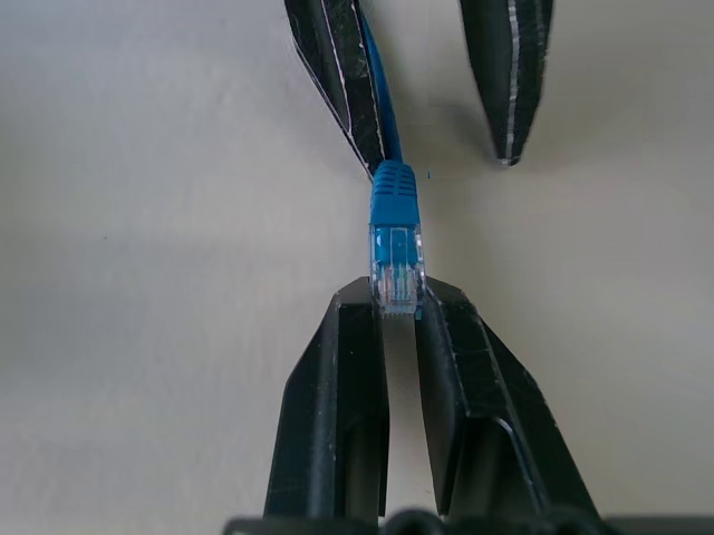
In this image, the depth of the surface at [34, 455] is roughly 0.094 meters.
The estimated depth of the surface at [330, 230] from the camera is 0.111 meters.
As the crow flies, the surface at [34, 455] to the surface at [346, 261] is 0.081 meters.
